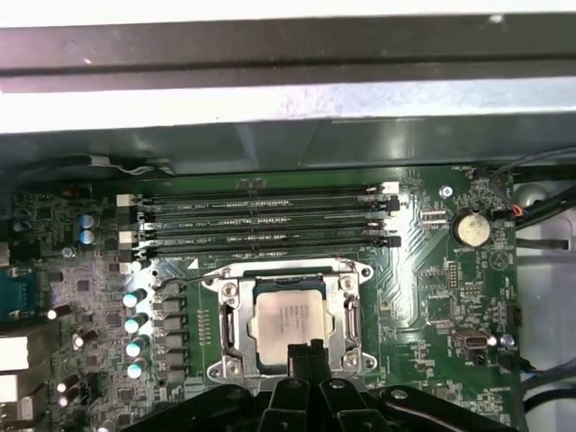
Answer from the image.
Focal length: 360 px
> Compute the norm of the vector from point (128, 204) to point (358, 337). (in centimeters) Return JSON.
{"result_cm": 15.2}
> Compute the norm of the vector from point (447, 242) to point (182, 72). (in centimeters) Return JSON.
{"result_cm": 19.9}
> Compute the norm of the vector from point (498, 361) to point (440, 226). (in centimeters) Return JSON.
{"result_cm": 9.3}
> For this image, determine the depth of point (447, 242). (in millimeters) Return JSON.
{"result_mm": 219}
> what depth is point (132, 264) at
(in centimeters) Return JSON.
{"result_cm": 20.3}
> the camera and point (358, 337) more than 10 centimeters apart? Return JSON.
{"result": true}
